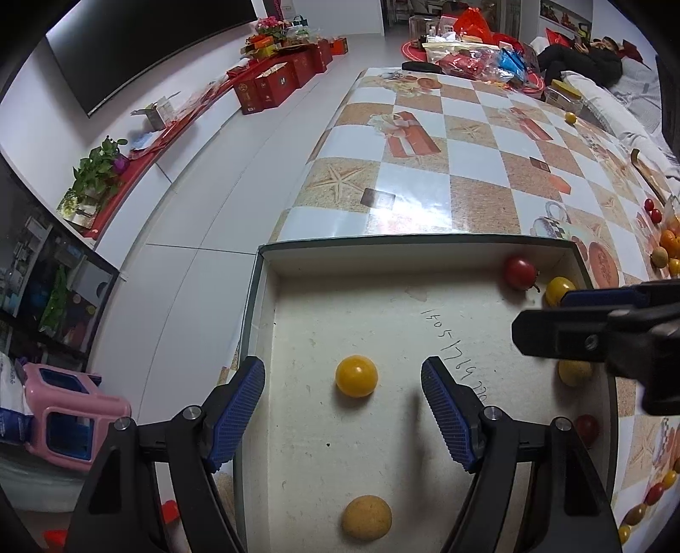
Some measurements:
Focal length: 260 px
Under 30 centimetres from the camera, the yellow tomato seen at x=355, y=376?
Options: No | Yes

Yes

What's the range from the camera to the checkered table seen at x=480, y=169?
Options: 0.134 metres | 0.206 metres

0.206 metres

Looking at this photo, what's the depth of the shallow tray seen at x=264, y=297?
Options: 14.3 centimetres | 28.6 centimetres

14.3 centimetres

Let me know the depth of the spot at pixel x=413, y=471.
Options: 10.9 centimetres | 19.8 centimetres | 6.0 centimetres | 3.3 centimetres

10.9 centimetres

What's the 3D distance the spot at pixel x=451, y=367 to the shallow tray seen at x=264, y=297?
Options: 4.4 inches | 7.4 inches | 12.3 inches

4.4 inches

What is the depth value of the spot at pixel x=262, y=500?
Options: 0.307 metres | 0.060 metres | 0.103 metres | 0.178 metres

0.103 metres

